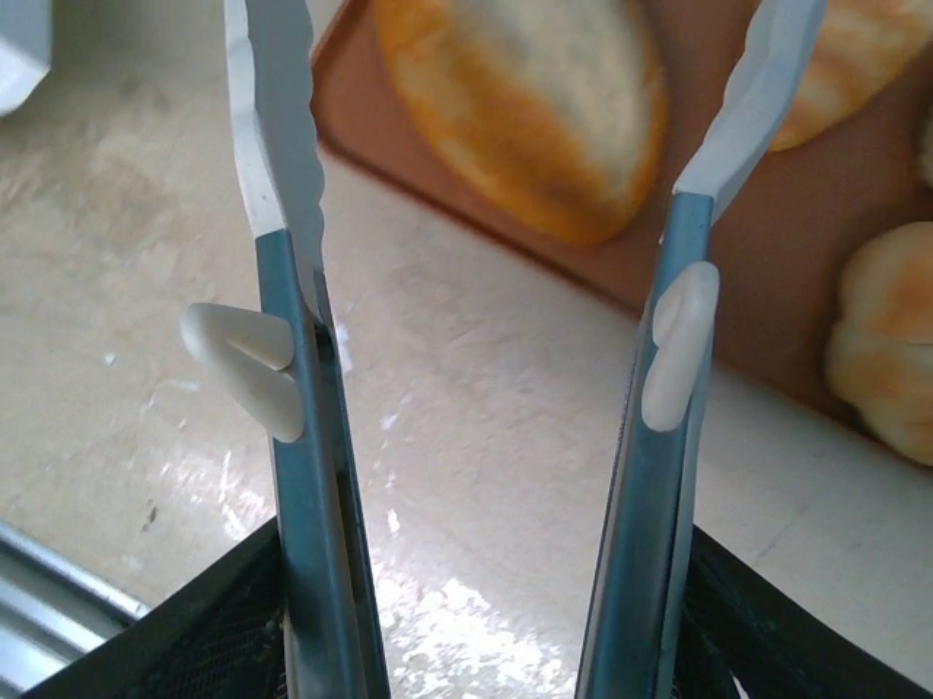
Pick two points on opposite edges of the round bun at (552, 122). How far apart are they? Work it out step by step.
Real size ≈ 9.7 cm
Edges: (414, 122), (665, 122)
Apparent size = 665 − 414 = 251 px
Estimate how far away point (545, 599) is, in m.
0.24
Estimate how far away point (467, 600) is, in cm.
24.7
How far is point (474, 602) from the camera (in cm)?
24.7
